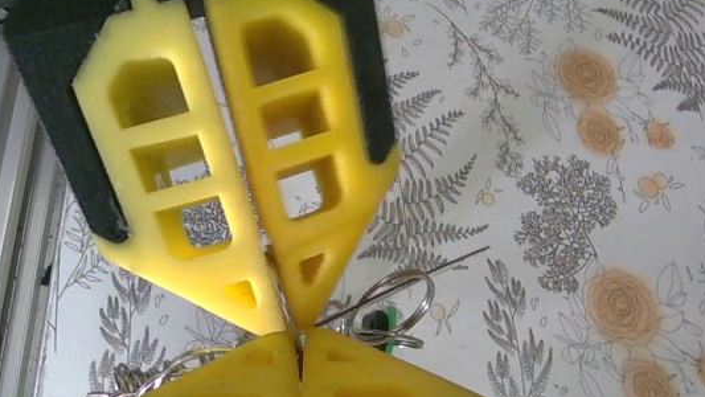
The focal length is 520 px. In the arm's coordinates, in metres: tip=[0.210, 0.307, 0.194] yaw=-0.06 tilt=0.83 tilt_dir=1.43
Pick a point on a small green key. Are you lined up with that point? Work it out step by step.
Small green key: pixel (393, 315)
Spot straight below the gripper: (263, 366)
Error right in the picture ~ 0.068 m
Error up in the picture ~ 0.023 m
Picture right, in the arm's axes = (cos(yaw), sin(yaw)) = (cos(-0.06), sin(-0.06)) = (0.998, -0.060)
Picture up, in the arm's axes = (-sin(yaw), cos(yaw)) = (0.060, 0.998)
Move = error right * picture right + error up * picture up = 0.068 * (0.998, -0.060) + 0.023 * (0.060, 0.998) = (0.069, 0.019) m
Goal = tip + move = (0.210, 0.307) + (0.069, 0.019) = (0.279, 0.326) m
Distance to move = sqrt(0.069**2 + 0.019**2) = 0.072 m
Lined up (within 0.02 m)? 0.072 >= 0.02, so no
